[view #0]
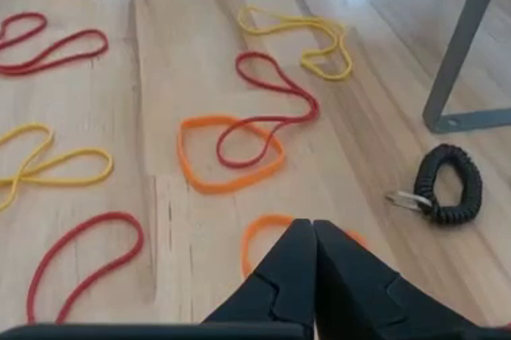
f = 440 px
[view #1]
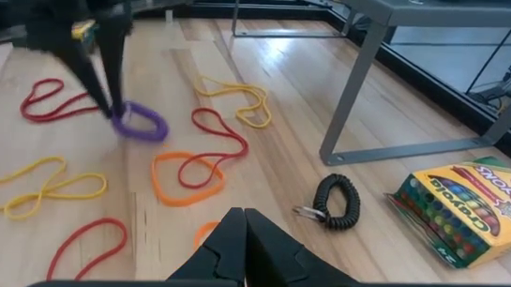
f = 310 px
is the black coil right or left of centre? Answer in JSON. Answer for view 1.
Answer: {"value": "right"}
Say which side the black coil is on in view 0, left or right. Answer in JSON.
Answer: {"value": "right"}
